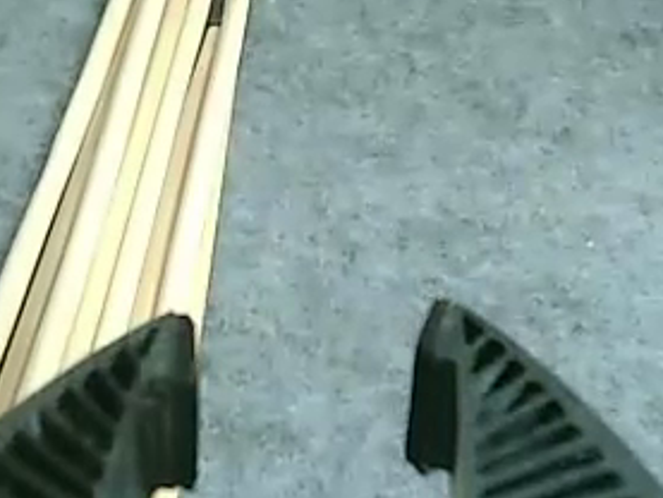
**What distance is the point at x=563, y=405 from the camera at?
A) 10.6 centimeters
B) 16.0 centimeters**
A)

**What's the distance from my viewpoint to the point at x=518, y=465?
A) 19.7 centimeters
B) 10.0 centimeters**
B)

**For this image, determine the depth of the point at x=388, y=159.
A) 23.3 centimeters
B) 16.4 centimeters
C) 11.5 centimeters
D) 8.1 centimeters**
A)

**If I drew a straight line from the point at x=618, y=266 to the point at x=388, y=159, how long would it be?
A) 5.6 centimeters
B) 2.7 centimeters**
A)

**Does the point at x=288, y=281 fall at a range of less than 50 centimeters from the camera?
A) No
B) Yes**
B)

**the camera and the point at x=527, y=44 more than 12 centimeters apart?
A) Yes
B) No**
A)

